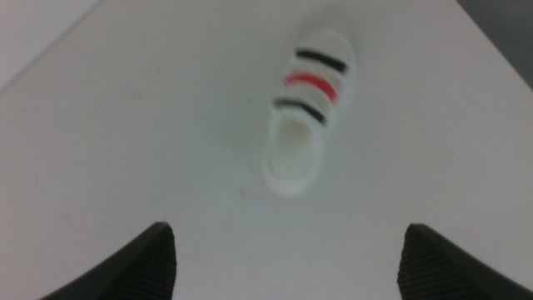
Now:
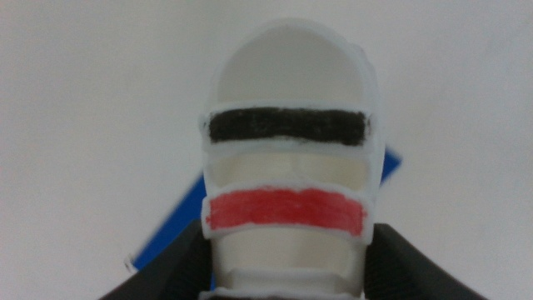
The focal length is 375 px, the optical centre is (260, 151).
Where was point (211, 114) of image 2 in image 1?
moved
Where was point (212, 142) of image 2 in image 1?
moved
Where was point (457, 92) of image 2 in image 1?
out of view
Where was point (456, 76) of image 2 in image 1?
out of view
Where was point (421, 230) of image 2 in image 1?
out of view
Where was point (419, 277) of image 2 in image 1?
on the gripper
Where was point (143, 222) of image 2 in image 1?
out of view
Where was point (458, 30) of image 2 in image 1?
out of view
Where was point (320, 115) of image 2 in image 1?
moved
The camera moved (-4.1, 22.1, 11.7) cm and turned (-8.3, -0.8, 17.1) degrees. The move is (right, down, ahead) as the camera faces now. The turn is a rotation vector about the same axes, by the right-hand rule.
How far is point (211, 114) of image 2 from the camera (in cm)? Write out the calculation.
In image 1: it moved, so can't triangulate
Depth by eye: about 10.0 cm
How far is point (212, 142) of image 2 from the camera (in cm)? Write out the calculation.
In image 1: it moved, so can't triangulate
Depth by eye: about 9.9 cm
